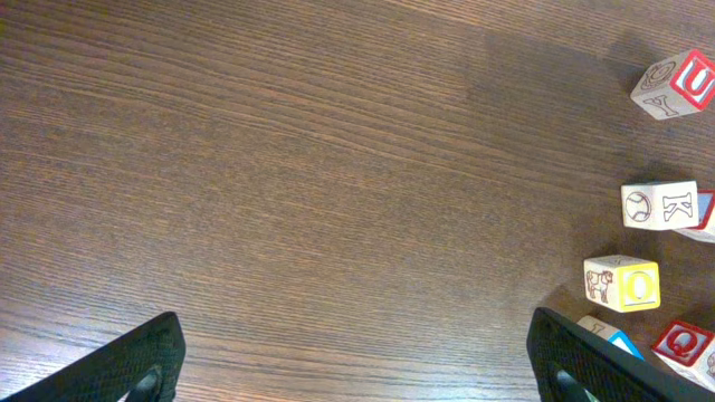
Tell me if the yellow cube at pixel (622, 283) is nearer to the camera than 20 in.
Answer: Yes.
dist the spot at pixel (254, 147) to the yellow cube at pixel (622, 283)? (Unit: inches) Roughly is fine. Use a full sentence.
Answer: The distance separating the spot at pixel (254, 147) and the yellow cube at pixel (622, 283) is roughly 10 in.
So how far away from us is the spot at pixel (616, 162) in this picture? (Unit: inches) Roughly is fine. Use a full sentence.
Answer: The depth of the spot at pixel (616, 162) is 11 in.
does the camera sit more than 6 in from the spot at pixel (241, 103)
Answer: Yes.
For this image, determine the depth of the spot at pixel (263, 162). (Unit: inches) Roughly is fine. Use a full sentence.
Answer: In this image, the depth of the spot at pixel (263, 162) is roughly 10 in.
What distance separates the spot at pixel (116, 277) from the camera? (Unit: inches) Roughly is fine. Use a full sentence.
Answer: The camera depth at the spot at pixel (116, 277) is 9 in.
